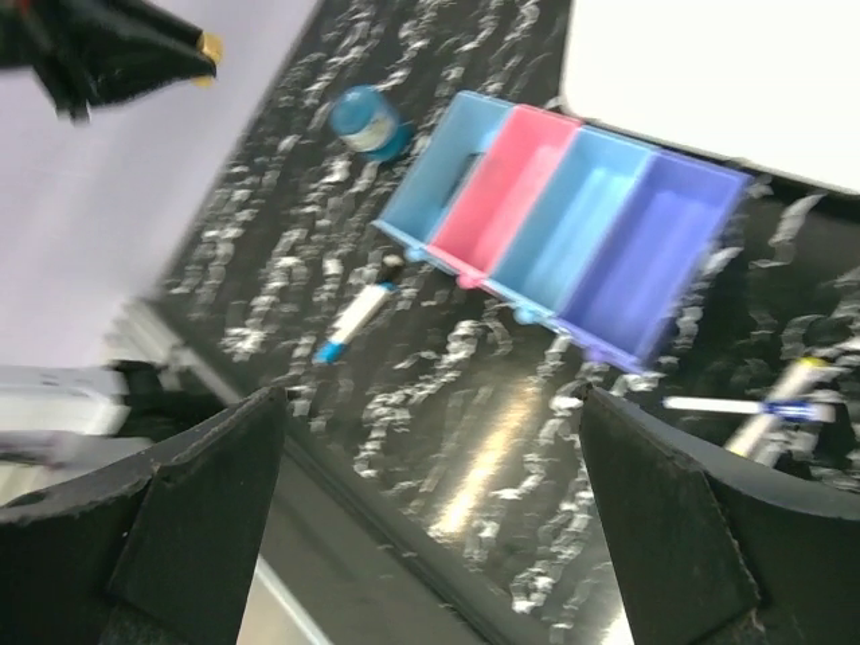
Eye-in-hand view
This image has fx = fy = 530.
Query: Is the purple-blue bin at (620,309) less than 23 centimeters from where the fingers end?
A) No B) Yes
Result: A
